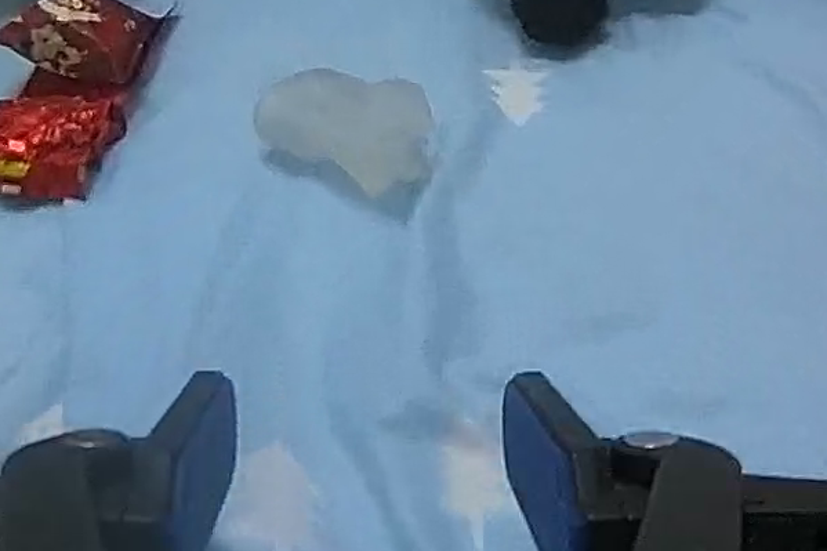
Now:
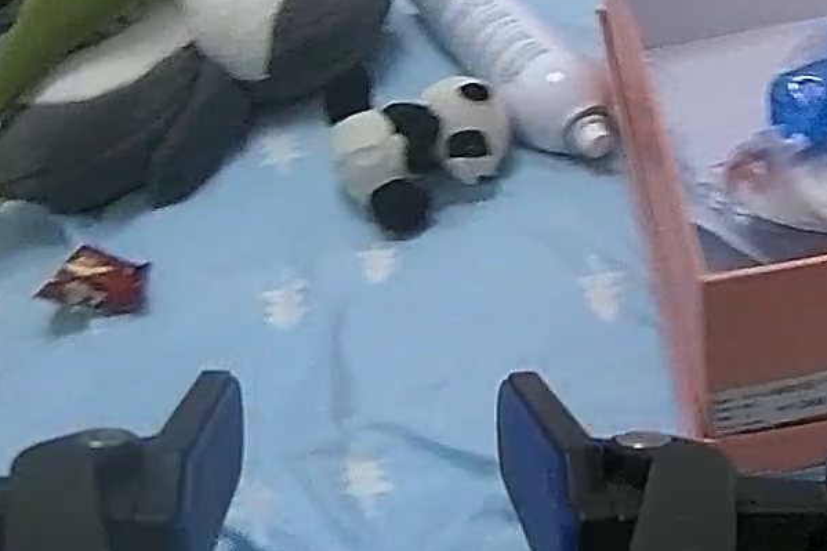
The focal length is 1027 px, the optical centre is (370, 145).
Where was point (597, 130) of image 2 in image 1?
out of view
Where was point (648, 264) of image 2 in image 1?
out of view
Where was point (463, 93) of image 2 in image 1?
out of view
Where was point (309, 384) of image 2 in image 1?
[395, 288]
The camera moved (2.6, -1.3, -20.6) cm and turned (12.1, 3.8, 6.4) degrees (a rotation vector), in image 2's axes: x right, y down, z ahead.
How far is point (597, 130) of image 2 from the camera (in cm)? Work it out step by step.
Match in image 1: out of view, so can't triangulate
Depth by eye: about 55.5 cm
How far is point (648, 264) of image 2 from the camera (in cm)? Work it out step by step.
Match in image 1: out of view, so can't triangulate
Depth by eye: about 50.3 cm
